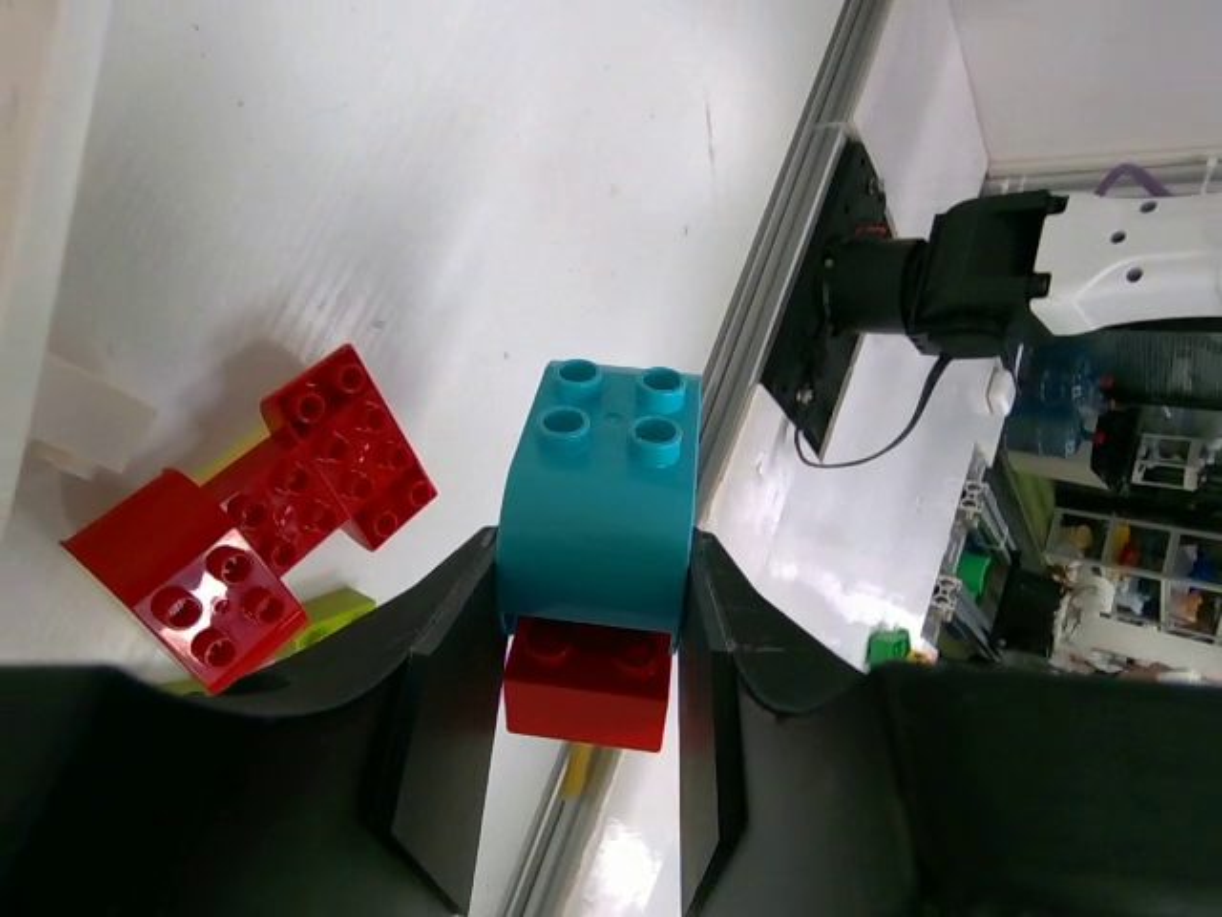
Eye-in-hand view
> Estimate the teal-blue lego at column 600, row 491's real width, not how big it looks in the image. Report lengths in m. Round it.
0.03 m
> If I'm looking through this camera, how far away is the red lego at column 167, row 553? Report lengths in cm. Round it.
19 cm
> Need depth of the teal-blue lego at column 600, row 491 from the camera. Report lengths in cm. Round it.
12 cm
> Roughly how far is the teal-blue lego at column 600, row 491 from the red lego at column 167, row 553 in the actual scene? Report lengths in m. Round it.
0.13 m
